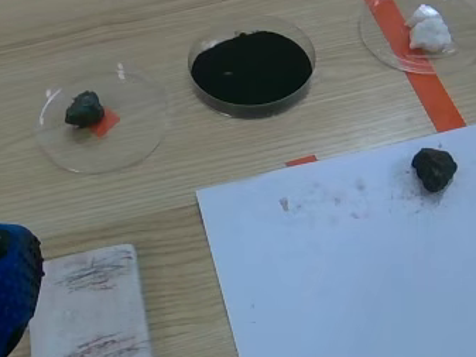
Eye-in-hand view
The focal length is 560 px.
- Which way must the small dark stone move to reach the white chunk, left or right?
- Right.
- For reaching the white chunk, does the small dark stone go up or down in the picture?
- Up.
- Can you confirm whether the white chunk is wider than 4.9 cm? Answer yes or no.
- No.
